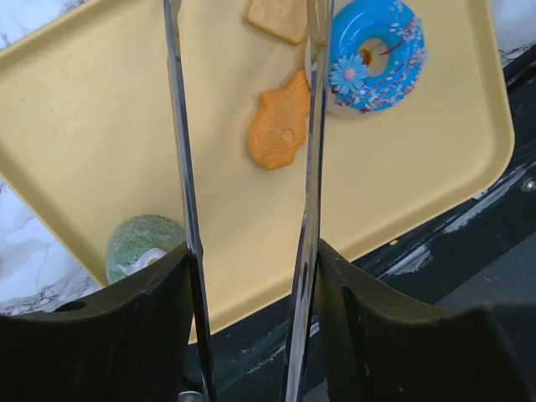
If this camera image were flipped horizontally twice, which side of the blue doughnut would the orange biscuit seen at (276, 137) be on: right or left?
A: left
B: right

A

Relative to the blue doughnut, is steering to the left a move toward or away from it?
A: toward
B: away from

B

